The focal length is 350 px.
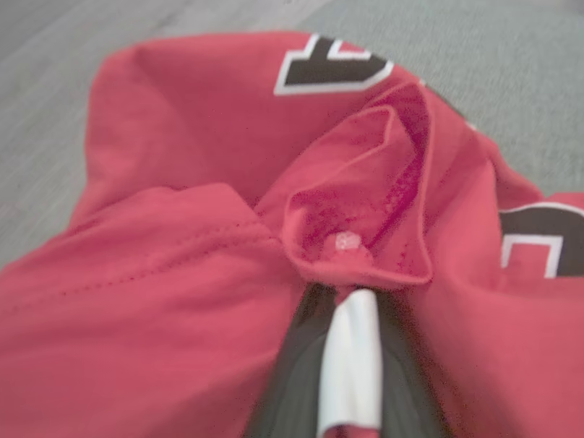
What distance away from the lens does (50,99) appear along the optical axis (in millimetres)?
757

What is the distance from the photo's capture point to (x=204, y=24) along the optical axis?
887 mm

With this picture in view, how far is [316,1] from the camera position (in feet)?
2.909

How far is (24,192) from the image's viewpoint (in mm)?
634

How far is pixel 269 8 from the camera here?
2.911ft

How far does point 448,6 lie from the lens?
0.701ft

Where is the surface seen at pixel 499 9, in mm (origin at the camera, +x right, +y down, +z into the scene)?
(127, -131, 207)

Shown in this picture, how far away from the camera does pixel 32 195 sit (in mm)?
628

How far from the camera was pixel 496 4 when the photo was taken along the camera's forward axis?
211 mm

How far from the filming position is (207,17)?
89.8 cm
